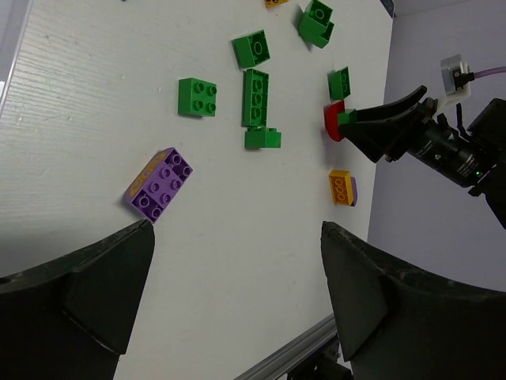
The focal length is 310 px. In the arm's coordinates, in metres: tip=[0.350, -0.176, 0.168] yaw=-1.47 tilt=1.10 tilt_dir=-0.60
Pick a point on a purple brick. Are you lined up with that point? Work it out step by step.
Purple brick: pixel (160, 184)
Where the gripper would land if it went straight down: (89, 198)
Error right in the picture ≈ 0.052 m
Error up in the picture ≈ 0.008 m
Picture right, in the arm's axes = (cos(yaw), sin(yaw)) = (cos(-1.47), sin(-1.47)) = (0.101, -0.995)
Picture up, in the arm's axes = (-sin(yaw), cos(yaw)) = (0.995, 0.101)
Move = error right × picture right + error up × picture up = 0.052 × (0.101, -0.995) + 0.008 × (0.995, 0.101) = (0.013, -0.051) m
New position = tip + move = (0.350, -0.176) + (0.013, -0.051) = (0.363, -0.227) m
Distance to move = √(0.013² + (-0.051)²) = 0.053 m
Lined up (within 0.02 m)? 0.053 ≥ 0.02, so no
